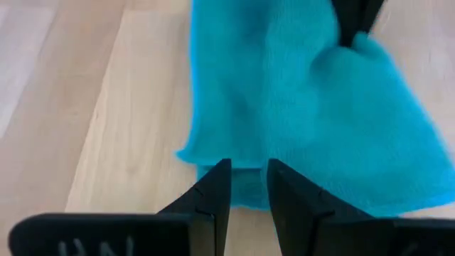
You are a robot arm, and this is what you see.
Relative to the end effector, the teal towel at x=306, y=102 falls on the right.
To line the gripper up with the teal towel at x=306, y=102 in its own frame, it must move 2.5 centimeters up.
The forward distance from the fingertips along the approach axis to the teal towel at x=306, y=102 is 3.3 centimeters.
